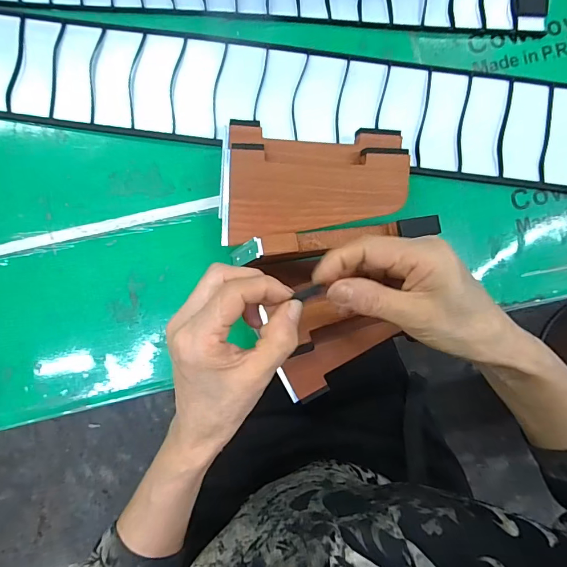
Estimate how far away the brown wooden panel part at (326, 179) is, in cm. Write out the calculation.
Opposite edges: (220, 188), (408, 188)
True size ≈ 16.2 cm
Apparent size = 408 - 220 = 188 px
Focal length ≈ 390 px
Depth = focal length * true size / apparent size = 390 * 16.2 / 188 = 33.6 cm
